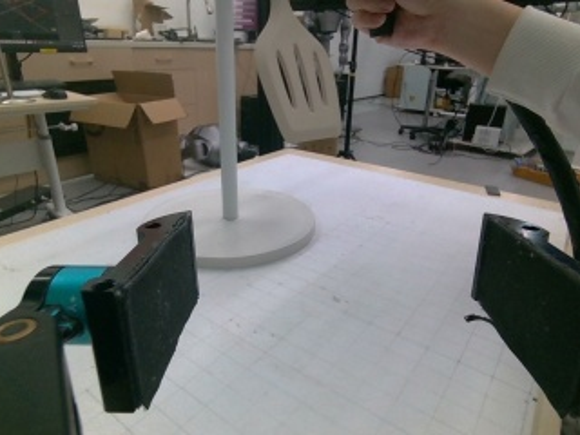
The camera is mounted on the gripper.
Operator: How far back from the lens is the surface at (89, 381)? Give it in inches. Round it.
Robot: About 10 inches.
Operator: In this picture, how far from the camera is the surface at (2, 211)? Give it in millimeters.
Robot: Roughly 1986 millimeters from the viewpoint.
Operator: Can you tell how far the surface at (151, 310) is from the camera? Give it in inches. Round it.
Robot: 3 inches from the camera.
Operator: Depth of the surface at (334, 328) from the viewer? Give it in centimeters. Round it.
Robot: It's about 32 centimeters away.
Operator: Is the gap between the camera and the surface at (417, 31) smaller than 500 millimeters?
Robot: Yes.
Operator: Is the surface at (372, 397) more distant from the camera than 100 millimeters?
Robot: Yes.
